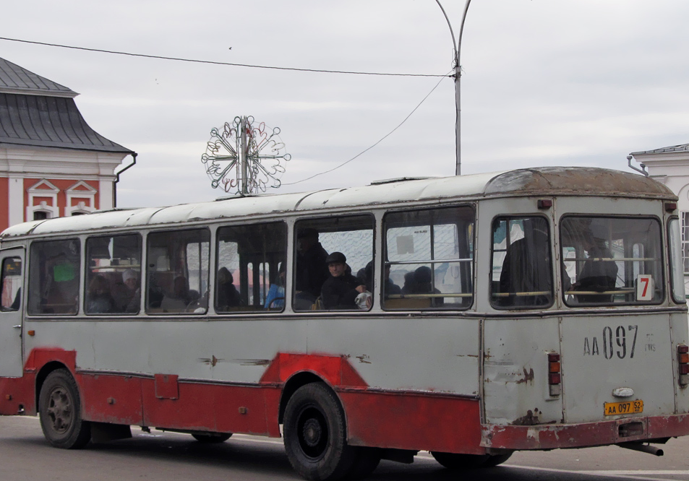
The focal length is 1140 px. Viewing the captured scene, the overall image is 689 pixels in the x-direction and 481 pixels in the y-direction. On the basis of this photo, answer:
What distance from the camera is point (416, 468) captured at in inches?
471

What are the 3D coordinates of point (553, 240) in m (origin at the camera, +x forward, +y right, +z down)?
(9.51, 1.74, 0.00)

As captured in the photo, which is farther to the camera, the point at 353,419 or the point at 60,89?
the point at 60,89

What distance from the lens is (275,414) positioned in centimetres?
1124

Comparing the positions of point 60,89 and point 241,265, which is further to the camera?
point 60,89

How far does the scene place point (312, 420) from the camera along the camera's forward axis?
10819mm

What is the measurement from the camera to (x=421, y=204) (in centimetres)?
1010

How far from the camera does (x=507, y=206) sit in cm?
947

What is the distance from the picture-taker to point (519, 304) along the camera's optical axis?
9361 millimetres

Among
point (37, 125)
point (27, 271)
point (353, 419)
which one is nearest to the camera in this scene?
point (353, 419)

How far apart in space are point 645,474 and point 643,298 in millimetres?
2269

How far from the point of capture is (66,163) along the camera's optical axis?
49.2 metres

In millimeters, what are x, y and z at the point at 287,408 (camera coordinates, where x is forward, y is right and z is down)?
(11047, -554, 1632)

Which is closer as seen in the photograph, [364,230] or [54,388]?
[364,230]

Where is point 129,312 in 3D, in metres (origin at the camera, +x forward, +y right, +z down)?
(13.33, -2.51, 0.84)

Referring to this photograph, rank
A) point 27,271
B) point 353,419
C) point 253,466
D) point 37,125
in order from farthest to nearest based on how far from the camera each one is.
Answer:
point 37,125 → point 27,271 → point 253,466 → point 353,419

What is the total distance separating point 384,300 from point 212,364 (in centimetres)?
264

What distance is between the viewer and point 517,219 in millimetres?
9477

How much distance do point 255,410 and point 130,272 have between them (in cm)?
282

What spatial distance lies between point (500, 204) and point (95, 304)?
6274 mm

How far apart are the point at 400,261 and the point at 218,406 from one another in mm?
2974

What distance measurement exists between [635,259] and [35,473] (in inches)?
248

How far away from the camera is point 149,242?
1314 cm
